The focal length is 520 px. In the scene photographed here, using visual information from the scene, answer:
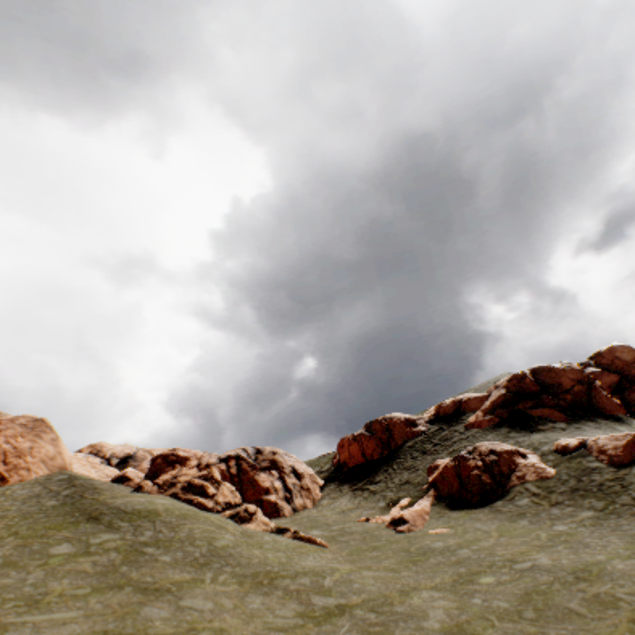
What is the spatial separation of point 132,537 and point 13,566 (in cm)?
405

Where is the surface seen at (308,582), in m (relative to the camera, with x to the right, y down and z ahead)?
(-0.29, 9.47, 17.08)

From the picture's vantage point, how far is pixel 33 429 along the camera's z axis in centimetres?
3432

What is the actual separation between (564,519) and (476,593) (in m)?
8.92

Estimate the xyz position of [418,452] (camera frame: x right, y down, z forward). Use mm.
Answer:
(7755, 10602, 37719)

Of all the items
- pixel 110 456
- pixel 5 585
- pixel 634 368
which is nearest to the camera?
pixel 5 585

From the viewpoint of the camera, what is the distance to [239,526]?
2325 centimetres

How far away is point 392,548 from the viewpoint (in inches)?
870

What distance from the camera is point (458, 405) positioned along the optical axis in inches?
1613

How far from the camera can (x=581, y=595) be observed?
46.2 ft

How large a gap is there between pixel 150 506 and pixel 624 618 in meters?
19.4

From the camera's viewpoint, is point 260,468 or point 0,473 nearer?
point 0,473

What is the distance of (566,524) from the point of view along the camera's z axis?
21.3 meters

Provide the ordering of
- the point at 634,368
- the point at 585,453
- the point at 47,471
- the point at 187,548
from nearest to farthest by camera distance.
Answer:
the point at 187,548
the point at 585,453
the point at 47,471
the point at 634,368

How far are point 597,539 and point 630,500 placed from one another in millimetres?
4148

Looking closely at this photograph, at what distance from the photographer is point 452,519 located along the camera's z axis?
83.5 feet

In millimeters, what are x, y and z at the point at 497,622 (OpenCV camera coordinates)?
(5147, 8826, 13307)

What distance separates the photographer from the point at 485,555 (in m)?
19.2

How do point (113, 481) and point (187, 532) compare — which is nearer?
point (187, 532)

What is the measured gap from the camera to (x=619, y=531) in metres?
19.3

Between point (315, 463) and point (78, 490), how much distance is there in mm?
26753

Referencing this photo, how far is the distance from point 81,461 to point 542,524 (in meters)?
53.1
